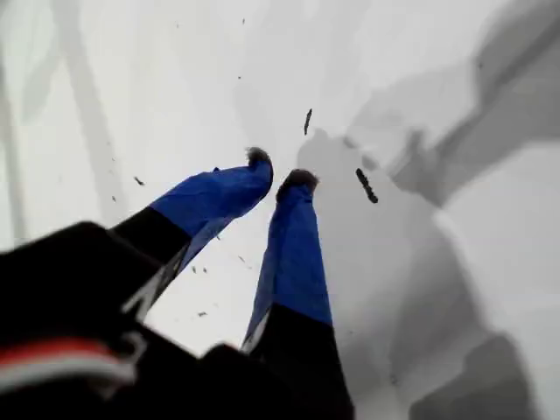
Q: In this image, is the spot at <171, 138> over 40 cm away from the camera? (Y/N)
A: N
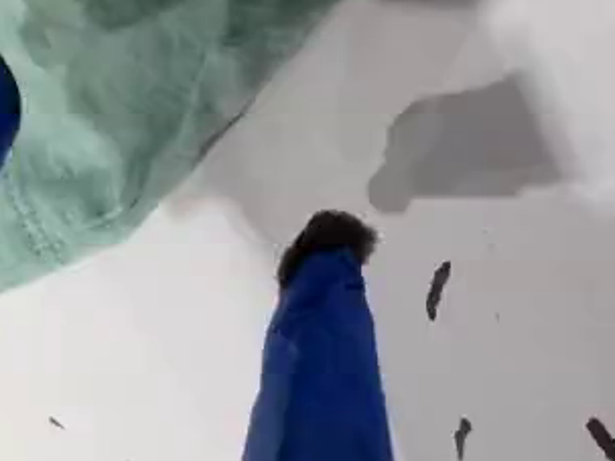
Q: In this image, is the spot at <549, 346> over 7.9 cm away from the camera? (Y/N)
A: Y
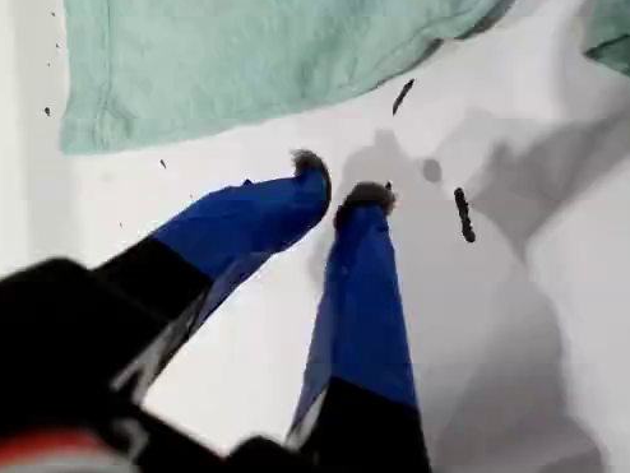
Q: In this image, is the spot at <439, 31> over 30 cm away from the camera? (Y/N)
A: N
